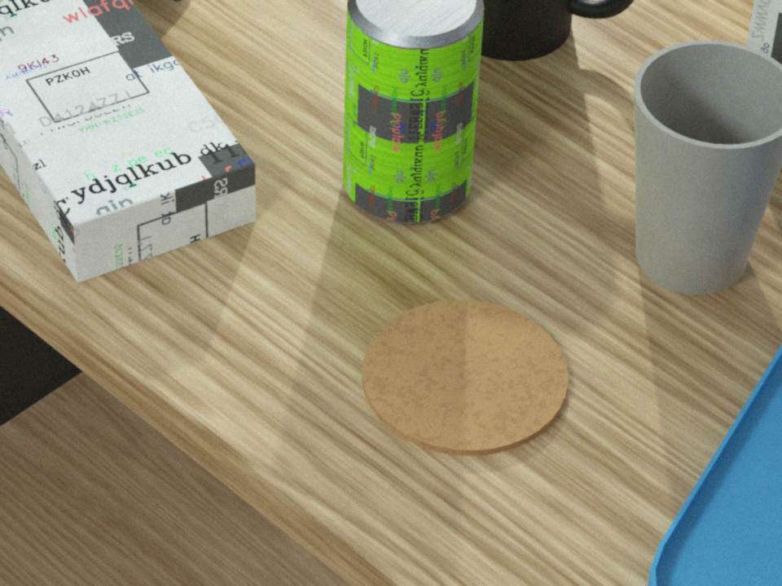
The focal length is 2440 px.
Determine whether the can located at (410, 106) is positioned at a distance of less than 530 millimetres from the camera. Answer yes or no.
no
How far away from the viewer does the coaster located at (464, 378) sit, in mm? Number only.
1159
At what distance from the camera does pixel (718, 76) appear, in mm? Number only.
1191
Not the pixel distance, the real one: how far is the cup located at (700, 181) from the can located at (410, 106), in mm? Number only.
145
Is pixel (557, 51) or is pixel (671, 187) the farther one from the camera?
pixel (557, 51)
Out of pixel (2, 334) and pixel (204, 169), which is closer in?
pixel (204, 169)
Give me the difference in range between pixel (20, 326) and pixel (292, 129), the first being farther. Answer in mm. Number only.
694
